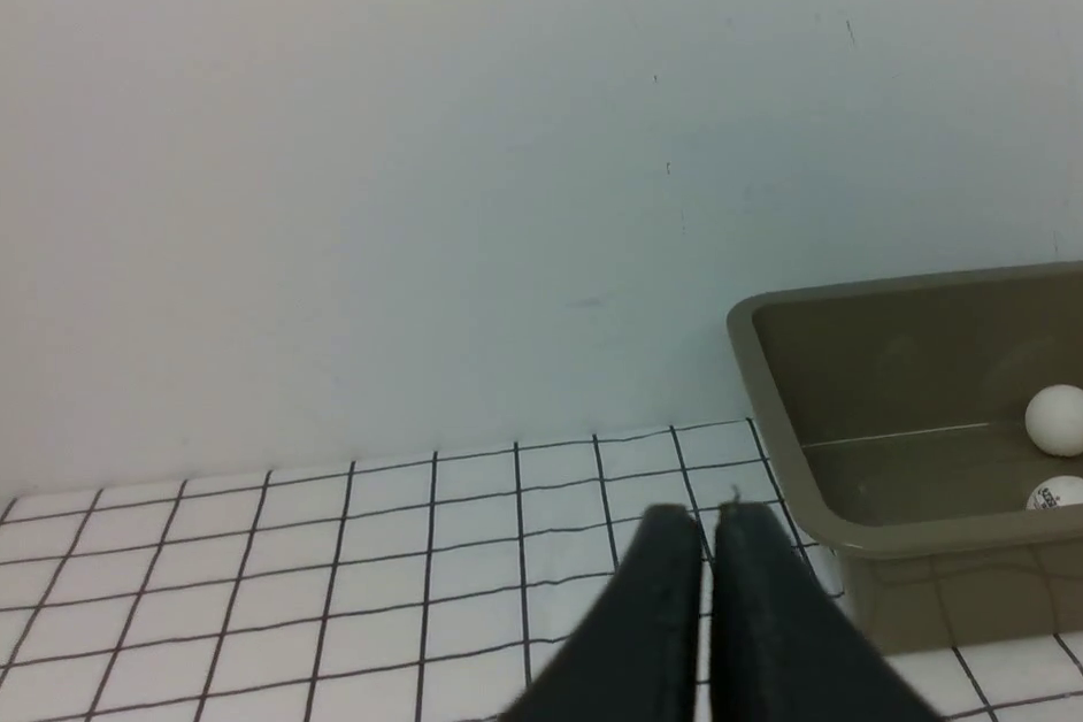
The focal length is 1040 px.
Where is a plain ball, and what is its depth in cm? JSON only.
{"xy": [1061, 419], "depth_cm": 58.5}
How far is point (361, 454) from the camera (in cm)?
62.3
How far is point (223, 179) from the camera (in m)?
0.542
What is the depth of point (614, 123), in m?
0.557
